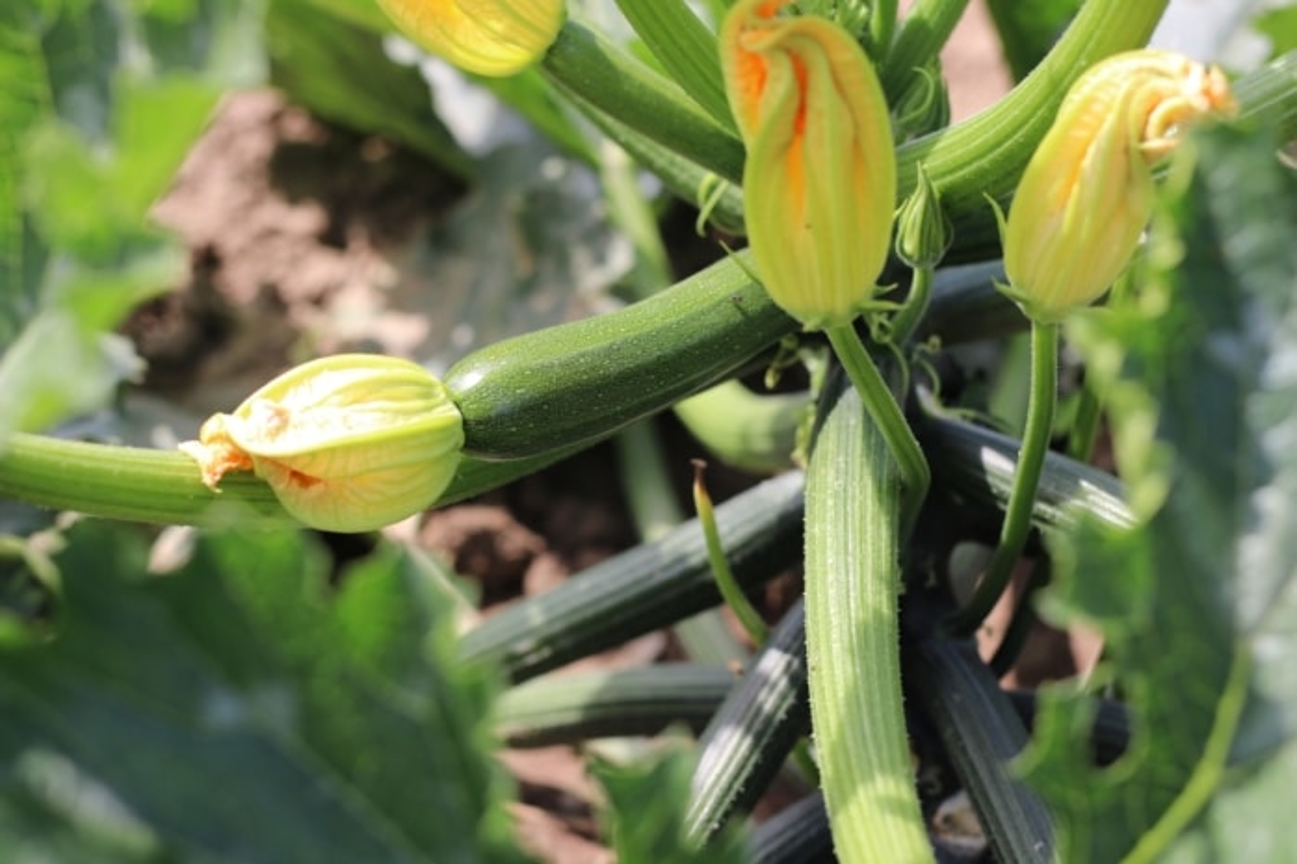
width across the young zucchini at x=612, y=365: 3.5 centimetres
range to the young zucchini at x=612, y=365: 82.5 centimetres
